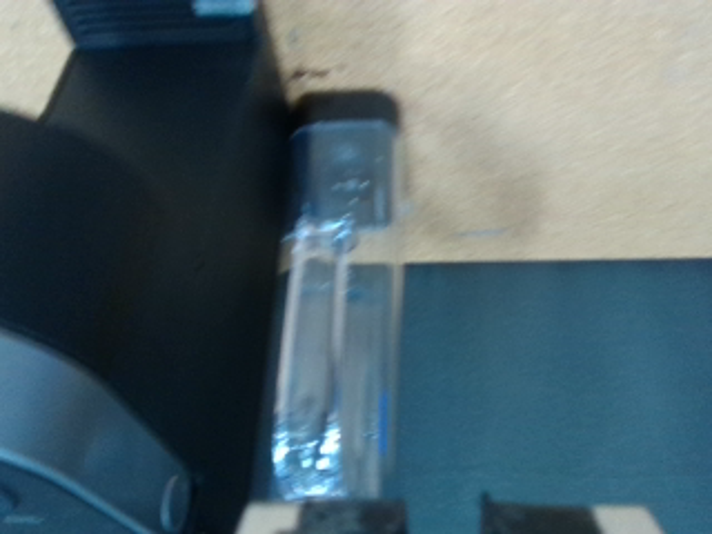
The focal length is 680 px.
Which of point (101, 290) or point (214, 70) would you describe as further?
point (214, 70)

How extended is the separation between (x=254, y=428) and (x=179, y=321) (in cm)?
11.2

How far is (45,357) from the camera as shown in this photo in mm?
208

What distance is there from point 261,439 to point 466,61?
269mm

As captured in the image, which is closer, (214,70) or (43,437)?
(43,437)

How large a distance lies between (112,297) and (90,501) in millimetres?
68

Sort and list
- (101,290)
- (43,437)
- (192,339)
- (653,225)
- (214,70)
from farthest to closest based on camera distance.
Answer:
(653,225)
(214,70)
(192,339)
(101,290)
(43,437)

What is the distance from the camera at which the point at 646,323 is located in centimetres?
59.1

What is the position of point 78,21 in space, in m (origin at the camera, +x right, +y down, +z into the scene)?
(-0.169, -0.143, 0.401)

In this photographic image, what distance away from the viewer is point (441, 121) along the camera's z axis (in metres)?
0.490

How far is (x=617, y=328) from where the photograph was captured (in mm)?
592

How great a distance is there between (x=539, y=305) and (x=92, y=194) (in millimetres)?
452

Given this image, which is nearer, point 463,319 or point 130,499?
point 130,499

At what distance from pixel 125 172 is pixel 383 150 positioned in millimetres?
237

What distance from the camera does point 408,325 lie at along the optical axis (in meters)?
0.615

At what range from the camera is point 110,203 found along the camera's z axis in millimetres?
243

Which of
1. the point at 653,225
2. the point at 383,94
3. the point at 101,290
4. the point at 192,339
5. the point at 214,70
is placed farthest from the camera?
the point at 653,225

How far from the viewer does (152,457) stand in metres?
0.263

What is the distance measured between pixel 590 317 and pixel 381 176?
0.254 m

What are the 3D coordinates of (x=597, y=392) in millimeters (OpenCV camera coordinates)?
(190, 105, 566)

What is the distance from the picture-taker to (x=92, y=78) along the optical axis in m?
0.399

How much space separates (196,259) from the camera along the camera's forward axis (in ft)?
1.018

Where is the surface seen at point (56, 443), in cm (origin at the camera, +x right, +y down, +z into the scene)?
(-9.4, 5.4, 20.7)
